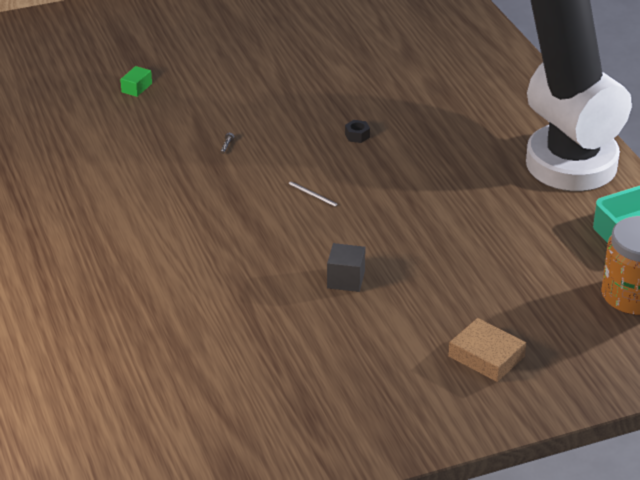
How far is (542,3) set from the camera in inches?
80.34

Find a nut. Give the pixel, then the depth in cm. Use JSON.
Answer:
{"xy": [357, 131], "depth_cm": 230.8}

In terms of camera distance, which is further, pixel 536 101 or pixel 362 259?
pixel 536 101

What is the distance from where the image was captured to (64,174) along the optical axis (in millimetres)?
2255

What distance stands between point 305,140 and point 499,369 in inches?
21.97

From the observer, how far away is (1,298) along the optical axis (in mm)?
2042

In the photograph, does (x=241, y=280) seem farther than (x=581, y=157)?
No

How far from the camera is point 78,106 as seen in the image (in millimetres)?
2391

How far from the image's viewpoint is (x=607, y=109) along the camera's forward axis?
2.161 metres

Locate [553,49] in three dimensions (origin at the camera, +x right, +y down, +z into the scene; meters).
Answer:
(0.303, -0.247, 2.095)

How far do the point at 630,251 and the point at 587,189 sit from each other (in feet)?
0.890

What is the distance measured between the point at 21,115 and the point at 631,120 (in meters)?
2.086

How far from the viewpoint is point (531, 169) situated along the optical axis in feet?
7.362

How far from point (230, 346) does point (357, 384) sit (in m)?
0.168

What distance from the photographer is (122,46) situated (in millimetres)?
2526

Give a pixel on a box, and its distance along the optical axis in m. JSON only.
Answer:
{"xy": [487, 349], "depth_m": 1.929}

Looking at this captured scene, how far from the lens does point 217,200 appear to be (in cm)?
220.6

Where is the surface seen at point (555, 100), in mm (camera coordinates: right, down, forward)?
(316, -187, 2170)

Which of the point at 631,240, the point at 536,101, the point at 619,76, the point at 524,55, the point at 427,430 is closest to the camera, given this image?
the point at 427,430
